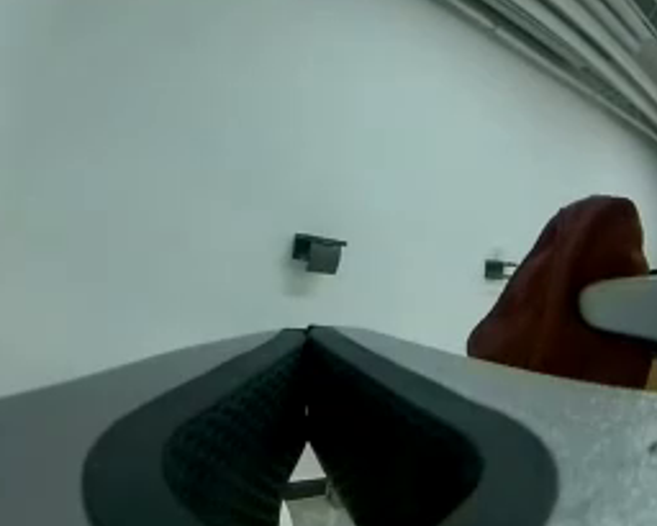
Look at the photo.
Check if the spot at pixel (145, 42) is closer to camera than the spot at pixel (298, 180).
Yep
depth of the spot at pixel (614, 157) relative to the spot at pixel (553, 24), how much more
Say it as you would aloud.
Four feet
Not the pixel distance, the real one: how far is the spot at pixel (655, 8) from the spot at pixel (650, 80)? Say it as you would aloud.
Two feet
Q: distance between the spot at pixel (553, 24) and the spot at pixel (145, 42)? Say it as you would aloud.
Seven feet
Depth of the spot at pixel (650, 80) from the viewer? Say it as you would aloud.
Seven feet
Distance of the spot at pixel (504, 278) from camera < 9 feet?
Yep
